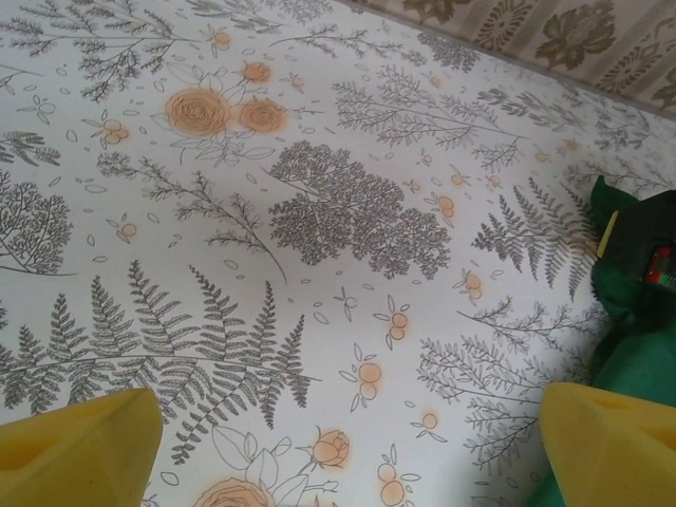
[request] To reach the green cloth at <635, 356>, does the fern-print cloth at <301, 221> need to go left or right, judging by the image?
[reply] Right
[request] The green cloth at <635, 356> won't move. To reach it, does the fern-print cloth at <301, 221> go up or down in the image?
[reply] Down
